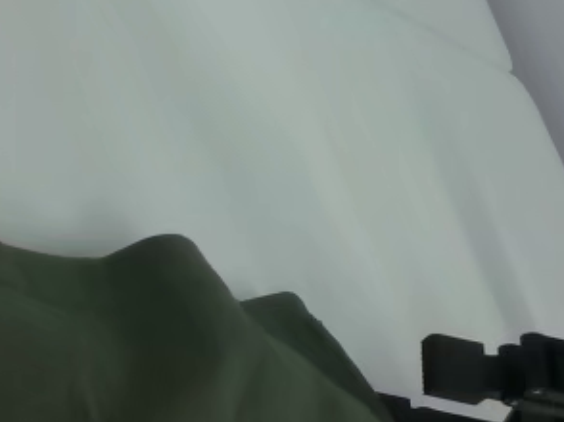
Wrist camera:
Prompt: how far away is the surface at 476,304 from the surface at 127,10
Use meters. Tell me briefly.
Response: Estimated: 0.271 m.

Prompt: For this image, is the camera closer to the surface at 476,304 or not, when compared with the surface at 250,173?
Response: Nope.

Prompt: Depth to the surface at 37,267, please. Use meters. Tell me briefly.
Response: Looks like 0.299 m.

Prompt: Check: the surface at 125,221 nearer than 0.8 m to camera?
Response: Yep.

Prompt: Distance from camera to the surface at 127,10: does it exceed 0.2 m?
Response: Yep.

